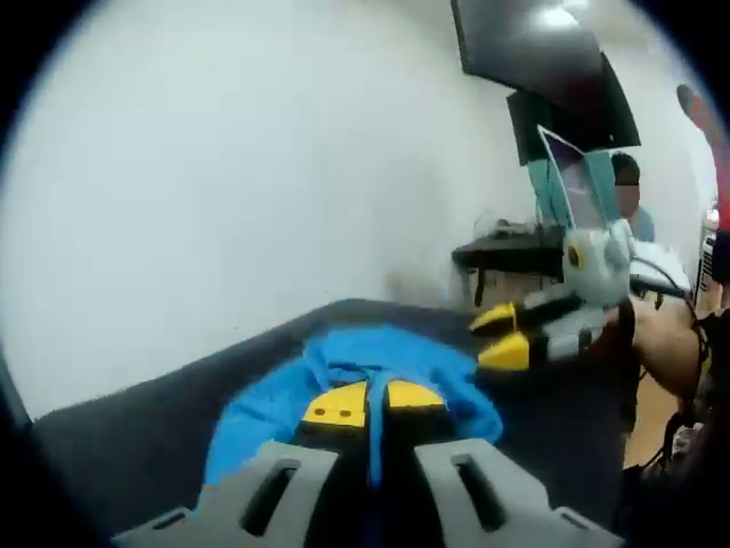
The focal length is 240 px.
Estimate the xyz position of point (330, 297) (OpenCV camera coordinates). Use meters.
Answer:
(-0.113, 0.066, 0.685)

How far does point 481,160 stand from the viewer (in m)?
1.39

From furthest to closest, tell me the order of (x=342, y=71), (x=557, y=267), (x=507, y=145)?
1. (x=507, y=145)
2. (x=557, y=267)
3. (x=342, y=71)

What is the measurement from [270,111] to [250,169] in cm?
18.5

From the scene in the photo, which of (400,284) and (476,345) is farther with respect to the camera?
(400,284)

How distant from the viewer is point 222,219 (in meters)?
0.46

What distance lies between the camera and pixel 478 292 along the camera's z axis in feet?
3.93

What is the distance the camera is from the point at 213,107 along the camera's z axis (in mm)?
391

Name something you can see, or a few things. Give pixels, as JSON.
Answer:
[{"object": "blue cloth", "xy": [353, 377]}, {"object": "black table", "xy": [126, 417]}]

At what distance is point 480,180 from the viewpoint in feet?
4.48

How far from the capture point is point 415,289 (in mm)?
948

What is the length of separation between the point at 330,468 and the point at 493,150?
2.08 meters

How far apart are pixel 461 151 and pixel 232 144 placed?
1.20 m

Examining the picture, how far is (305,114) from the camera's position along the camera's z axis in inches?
22.26

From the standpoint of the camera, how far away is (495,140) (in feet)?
5.21

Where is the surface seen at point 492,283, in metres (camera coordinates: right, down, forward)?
(0.670, 0.051, 1.198)

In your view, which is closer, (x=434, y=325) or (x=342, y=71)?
(x=434, y=325)
